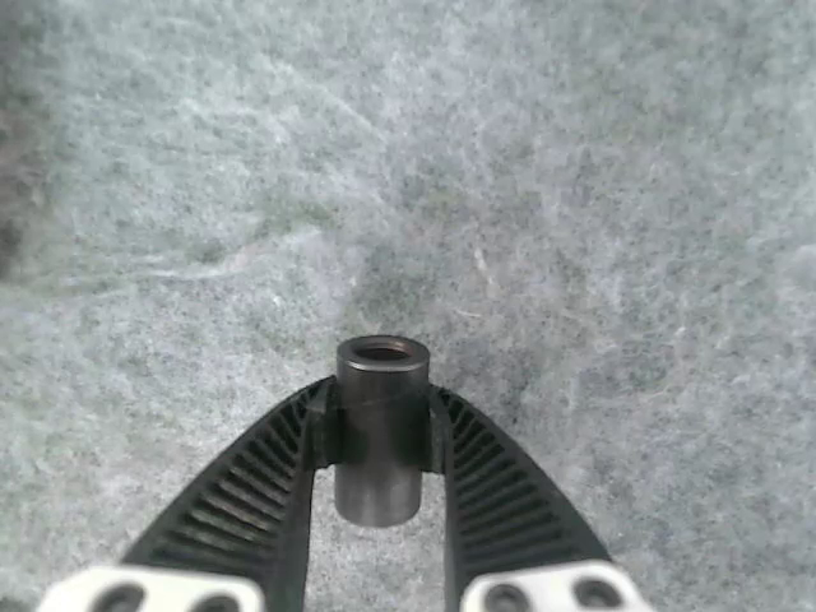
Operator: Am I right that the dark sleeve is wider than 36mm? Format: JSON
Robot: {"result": false}
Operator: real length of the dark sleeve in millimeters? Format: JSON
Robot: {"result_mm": 39}
